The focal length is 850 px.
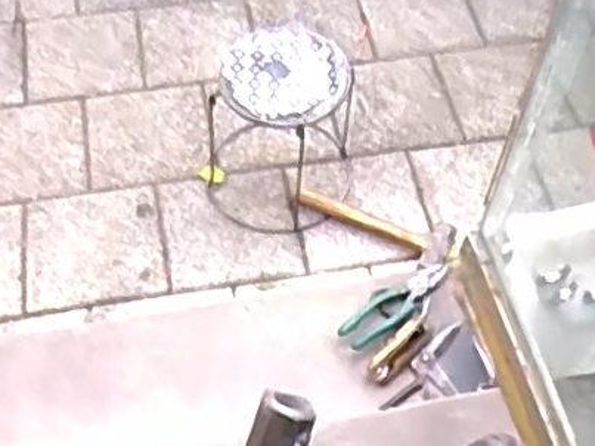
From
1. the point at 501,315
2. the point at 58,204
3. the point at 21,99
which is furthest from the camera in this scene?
the point at 21,99

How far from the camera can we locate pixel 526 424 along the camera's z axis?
81.6cm

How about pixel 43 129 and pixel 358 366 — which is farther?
pixel 43 129

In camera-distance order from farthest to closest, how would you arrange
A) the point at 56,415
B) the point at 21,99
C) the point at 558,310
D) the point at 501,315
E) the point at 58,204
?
the point at 21,99, the point at 58,204, the point at 56,415, the point at 558,310, the point at 501,315

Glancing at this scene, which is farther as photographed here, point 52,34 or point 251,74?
point 52,34

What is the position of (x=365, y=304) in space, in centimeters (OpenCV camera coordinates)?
(10.0, 12.0, 124.4)

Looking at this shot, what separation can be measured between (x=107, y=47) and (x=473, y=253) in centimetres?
119.5

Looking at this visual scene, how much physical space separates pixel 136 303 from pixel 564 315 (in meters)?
0.753

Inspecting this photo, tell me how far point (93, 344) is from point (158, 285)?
0.902ft

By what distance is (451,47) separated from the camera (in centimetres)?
188.8

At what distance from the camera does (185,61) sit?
1.820 metres

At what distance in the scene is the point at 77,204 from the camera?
1597 millimetres

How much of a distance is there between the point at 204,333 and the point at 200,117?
23.67 inches

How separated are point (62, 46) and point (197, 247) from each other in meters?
0.635

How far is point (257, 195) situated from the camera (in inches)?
64.09

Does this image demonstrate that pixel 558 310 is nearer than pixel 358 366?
Yes

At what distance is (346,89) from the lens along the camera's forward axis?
1.453 metres

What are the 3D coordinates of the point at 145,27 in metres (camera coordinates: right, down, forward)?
(-0.340, -0.438, 1.884)

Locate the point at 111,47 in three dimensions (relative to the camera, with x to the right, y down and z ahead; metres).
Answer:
(-0.410, -0.385, 1.853)

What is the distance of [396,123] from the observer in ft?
5.659

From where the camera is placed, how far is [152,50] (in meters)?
1.843

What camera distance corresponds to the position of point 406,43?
6.206ft

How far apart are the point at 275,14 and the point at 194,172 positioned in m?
0.493
